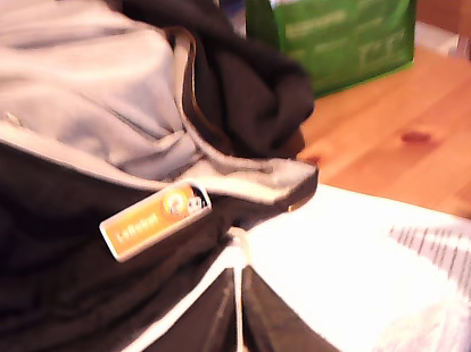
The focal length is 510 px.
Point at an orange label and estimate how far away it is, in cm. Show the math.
Position in the image: (155, 220)
Opposite edges: (107, 245), (205, 189)
Apparent span = √((205 - 107)² + (245 - 189)²) = 113 px
True span ≈ 10.1 cm
Distance = focal length × true span / apparent span = 510 × 10.1 / 113 = 45.6 cm
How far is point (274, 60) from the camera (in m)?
0.512
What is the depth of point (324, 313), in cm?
38.8
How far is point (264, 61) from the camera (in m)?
0.513
